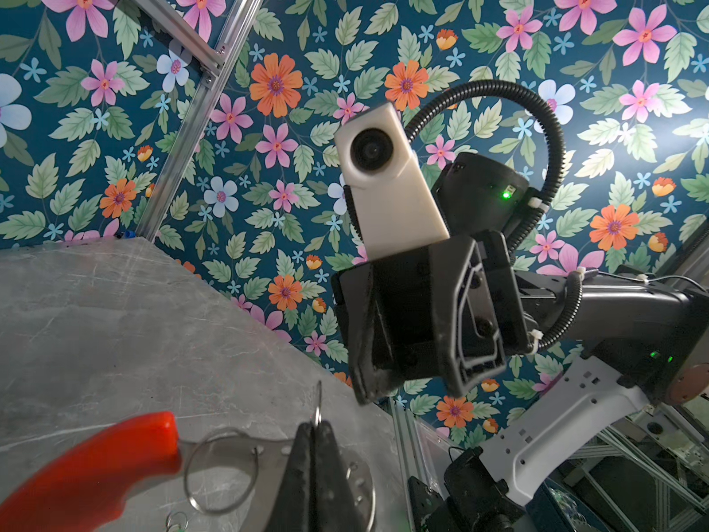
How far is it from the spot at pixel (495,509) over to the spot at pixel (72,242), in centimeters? roughly 78.0 cm
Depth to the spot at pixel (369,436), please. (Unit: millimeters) Its depth is about 583 mm.
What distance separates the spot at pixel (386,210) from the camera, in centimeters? Estimated at 17.2 cm.
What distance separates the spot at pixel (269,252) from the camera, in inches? 27.8 in from the camera.
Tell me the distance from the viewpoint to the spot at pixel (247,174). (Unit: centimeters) 67.4 cm or so.
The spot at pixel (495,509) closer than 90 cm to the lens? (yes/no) Yes
